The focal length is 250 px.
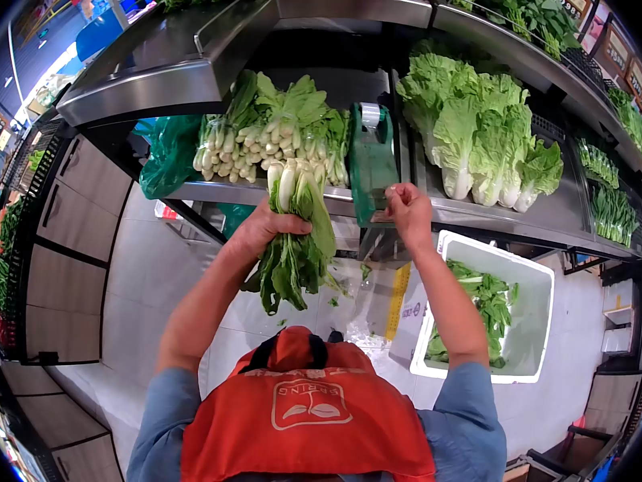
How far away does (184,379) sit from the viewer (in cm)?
23.5

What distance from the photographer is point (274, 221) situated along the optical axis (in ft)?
1.028

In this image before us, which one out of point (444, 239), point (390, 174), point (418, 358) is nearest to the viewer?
point (390, 174)

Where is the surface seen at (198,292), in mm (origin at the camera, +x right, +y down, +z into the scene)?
(-171, 72, 310)

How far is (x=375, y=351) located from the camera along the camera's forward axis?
1236 mm

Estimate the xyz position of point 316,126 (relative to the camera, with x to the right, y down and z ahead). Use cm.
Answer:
(-1.0, -27.2, 53.9)

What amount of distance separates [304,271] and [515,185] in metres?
0.648

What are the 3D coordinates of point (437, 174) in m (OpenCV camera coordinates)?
(0.319, -0.181, 0.603)

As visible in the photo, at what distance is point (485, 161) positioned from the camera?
0.484m

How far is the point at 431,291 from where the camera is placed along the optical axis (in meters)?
0.364

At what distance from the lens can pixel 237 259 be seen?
326 mm

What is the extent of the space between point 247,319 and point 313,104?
1.147 m

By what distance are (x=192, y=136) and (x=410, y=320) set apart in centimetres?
85.3

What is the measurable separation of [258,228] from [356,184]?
30.3 cm

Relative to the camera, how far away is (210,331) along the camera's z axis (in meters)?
0.317

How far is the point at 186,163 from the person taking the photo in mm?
524

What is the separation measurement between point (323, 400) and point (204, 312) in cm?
20.0

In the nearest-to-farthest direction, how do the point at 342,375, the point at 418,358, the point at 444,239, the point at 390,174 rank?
the point at 342,375 → the point at 390,174 → the point at 418,358 → the point at 444,239

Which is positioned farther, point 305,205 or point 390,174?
point 390,174

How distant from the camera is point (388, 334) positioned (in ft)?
4.044

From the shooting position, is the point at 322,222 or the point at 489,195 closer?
the point at 322,222

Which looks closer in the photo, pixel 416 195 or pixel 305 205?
pixel 305 205

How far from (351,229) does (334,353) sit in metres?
1.015
